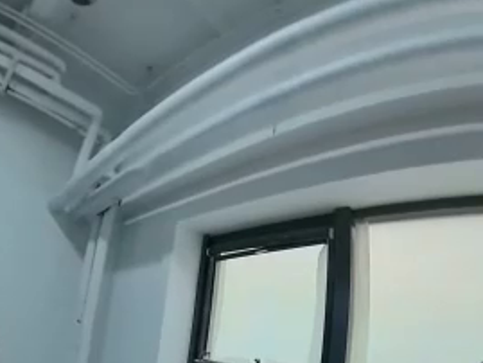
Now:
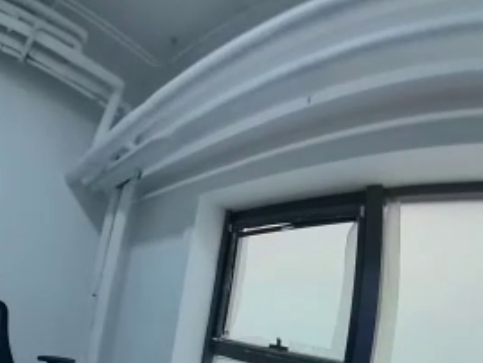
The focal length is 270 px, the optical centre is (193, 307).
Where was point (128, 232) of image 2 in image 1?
[110, 259]
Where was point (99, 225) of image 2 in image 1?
[82, 252]
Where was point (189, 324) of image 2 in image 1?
[171, 347]
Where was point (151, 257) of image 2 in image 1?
[133, 283]
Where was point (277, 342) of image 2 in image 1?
[256, 362]
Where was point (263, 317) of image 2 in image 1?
[240, 338]
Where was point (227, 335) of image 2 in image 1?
[208, 356]
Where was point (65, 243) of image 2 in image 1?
[49, 270]
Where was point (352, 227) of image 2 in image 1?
[323, 248]
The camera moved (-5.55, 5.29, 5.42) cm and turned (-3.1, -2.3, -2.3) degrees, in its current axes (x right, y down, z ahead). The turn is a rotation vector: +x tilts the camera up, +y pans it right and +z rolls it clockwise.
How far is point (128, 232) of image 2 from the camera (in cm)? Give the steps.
Same point in image 1: (110, 259)
Lens distortion: small
Corrected for the turn = (110, 259) rotated by (3.1, 2.3, 2.3) degrees = (123, 241)
Parallax in y = 241 − 232 = 9 px, too small to triangulate
Depth ≈ 208.1 cm
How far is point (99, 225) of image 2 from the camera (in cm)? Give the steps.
Same point in image 1: (82, 252)
Lens distortion: too large to triangulate
Depth ≈ 224.4 cm
